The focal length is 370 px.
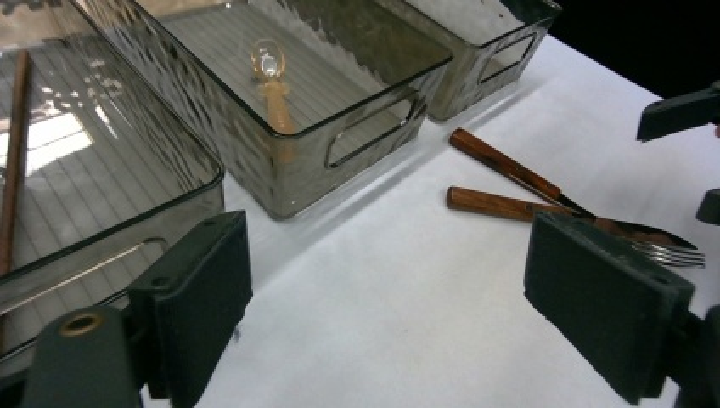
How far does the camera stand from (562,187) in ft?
1.021

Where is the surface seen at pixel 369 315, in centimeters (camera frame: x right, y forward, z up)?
(0.5, 21.4, -6.4)

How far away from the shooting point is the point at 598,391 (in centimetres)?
21.1

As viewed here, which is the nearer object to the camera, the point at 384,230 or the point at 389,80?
the point at 384,230

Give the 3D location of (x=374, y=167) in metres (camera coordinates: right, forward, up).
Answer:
(0.011, 0.285, 0.029)

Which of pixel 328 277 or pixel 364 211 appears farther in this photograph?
pixel 364 211

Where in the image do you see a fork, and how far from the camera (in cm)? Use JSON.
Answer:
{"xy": [500, 204], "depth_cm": 27.2}

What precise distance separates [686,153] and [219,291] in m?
0.483

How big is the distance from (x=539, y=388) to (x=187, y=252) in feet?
0.693

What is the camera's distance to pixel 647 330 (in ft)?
0.211

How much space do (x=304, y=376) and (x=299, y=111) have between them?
0.203 metres

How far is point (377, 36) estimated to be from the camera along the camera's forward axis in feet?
0.974

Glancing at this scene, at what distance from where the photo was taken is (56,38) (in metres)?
0.297

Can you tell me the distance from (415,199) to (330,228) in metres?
0.070

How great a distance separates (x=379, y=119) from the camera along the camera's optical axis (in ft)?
1.037

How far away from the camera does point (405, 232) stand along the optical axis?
254 mm

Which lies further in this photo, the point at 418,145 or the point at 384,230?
the point at 418,145

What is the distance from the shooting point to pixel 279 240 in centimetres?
23.2
